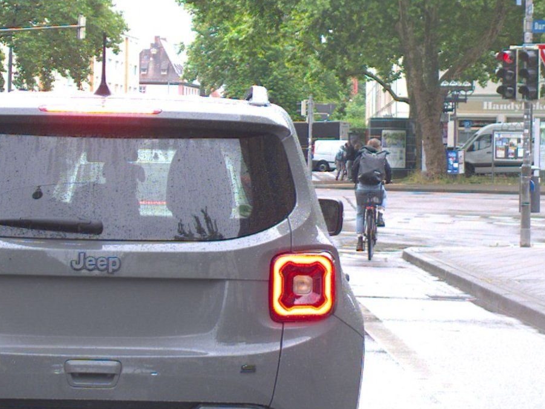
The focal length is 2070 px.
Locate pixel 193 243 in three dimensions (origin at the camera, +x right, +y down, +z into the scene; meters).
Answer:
(-0.25, 0.12, 6.49)

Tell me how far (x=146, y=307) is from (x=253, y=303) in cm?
34

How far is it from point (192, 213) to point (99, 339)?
49 centimetres

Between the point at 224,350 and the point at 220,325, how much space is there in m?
0.17

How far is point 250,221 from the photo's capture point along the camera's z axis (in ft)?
21.3

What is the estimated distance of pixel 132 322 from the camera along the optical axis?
6.43m

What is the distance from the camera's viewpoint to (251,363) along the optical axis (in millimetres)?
6447

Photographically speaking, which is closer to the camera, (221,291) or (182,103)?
(221,291)

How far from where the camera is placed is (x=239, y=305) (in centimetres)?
620

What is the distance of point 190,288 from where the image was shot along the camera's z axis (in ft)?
21.2

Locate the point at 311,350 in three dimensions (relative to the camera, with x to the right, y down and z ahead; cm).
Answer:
(12, 45, 651)

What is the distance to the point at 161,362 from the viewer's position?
6435 mm

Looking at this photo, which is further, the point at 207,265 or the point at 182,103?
the point at 182,103

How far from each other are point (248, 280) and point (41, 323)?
0.66 metres

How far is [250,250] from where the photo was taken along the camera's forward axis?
21.2 feet

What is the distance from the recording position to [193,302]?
6485 millimetres

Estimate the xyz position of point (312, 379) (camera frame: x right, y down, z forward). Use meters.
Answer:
(0.13, 0.55, 6.55)

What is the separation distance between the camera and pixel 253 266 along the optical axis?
256 inches

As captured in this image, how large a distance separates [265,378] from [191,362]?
251 mm

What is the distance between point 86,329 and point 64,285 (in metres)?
0.18
